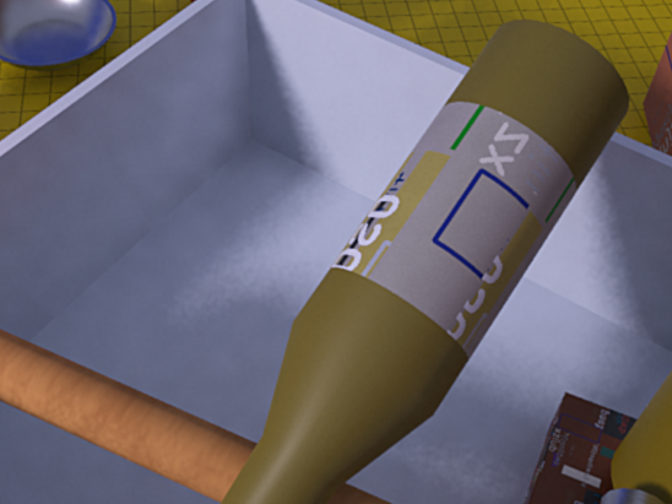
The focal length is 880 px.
(1) distance from camera to the bottle located at (412, 294)? Use centimetres. Roughly is fine.
Solution: 29 centimetres
(2) Of the two, pixel (261, 359) and pixel (263, 455), which one is farther back?
Solution: pixel (261, 359)
(3) please estimate depth for pixel (234, 286)
Use centimetres. Roughly is fine.
Solution: 50 centimetres
